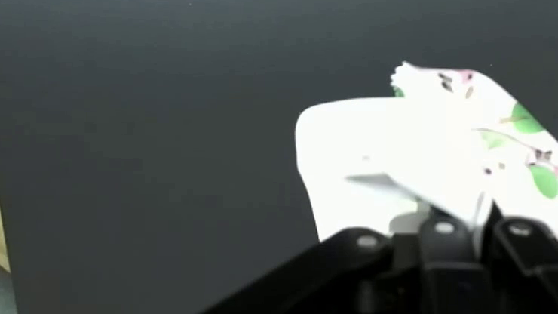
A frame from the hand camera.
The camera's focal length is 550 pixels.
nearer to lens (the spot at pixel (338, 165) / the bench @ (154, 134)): The spot at pixel (338, 165)
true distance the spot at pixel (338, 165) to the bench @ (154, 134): 46 cm
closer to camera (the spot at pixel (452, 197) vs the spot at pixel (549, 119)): The spot at pixel (452, 197)
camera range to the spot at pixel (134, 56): 58 cm
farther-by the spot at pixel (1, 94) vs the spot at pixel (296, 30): 15 cm
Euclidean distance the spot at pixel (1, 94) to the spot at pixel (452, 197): 63 cm
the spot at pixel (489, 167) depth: 15 cm
